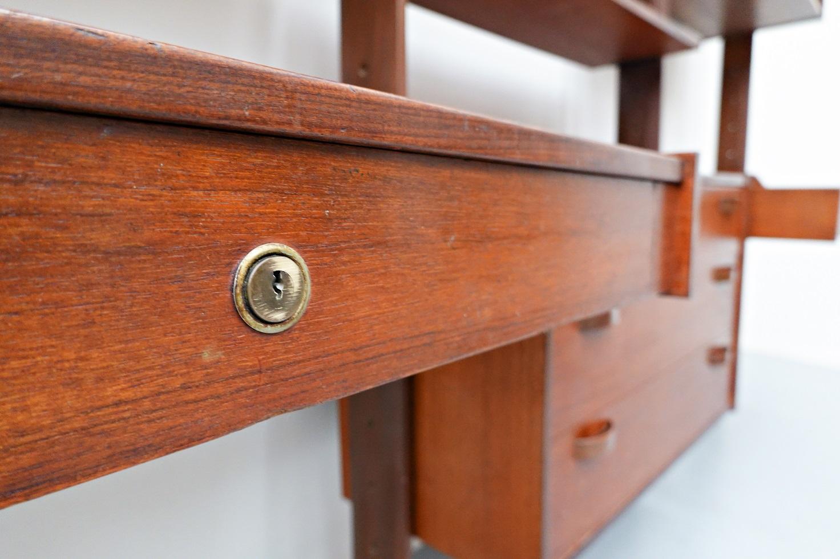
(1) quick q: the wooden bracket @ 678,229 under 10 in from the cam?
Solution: No.
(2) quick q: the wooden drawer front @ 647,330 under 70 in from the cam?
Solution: Yes.
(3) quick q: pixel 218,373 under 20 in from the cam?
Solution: Yes.
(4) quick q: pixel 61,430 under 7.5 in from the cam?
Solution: No.
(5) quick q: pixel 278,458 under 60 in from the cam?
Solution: Yes.
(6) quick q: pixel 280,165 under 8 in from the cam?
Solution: No.
